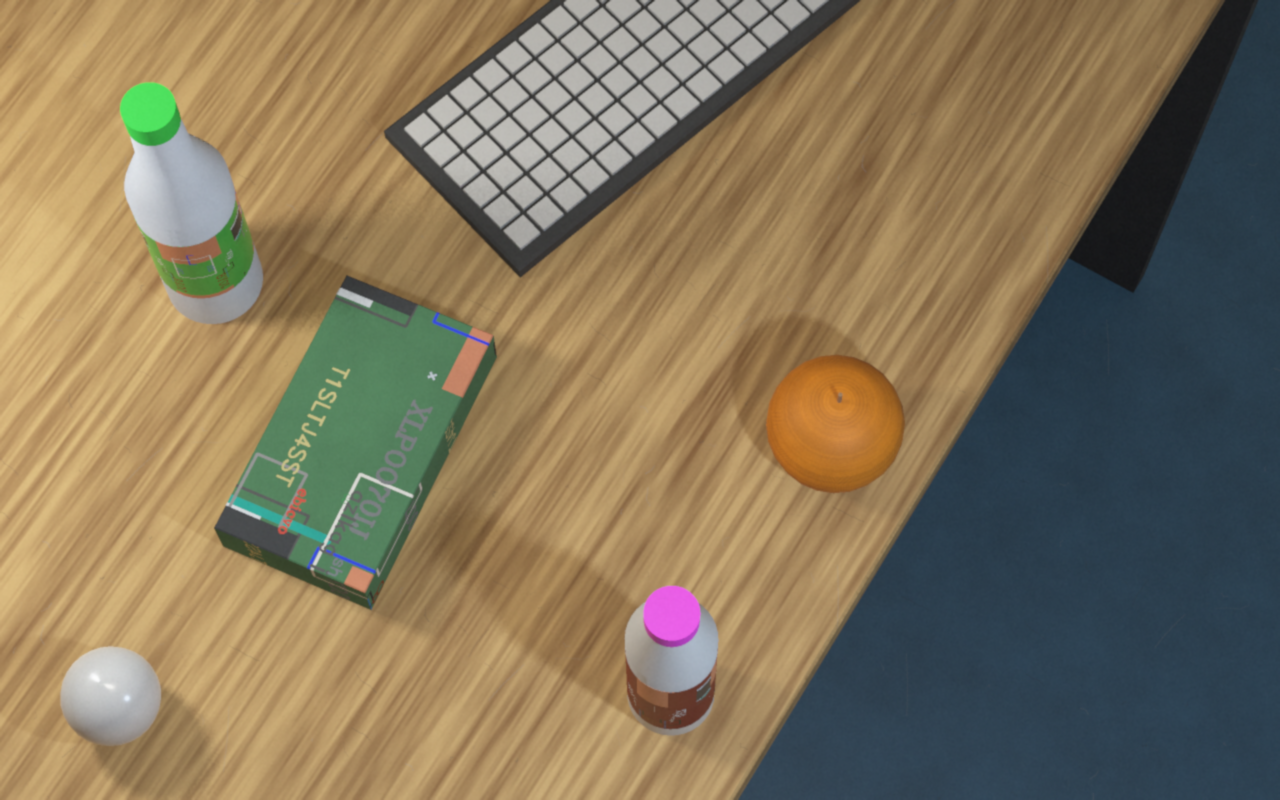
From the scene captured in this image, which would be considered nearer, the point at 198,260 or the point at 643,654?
the point at 643,654

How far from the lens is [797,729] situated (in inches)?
85.93

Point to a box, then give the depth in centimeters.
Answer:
(357,442), 158.0 centimeters

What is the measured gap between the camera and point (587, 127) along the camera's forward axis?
5.496 feet

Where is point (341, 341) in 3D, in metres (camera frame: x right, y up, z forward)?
(-0.179, 0.035, 1.603)

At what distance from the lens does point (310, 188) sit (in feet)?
5.513

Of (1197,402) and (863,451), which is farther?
(1197,402)

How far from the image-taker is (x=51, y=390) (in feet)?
5.356

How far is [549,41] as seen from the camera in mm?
1697

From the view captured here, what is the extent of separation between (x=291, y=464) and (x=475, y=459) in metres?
0.113

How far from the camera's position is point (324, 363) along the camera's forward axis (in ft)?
5.243

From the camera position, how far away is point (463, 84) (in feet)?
5.534

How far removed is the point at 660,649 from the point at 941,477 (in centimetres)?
87.2

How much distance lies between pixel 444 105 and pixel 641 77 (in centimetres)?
12.5

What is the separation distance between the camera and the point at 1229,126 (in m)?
2.377

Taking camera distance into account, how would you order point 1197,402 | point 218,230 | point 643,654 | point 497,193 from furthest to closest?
point 1197,402 → point 497,193 → point 218,230 → point 643,654

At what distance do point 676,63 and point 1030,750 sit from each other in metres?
0.754

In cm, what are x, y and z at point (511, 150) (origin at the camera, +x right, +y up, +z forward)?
(-8.0, 15.6, 167.3)
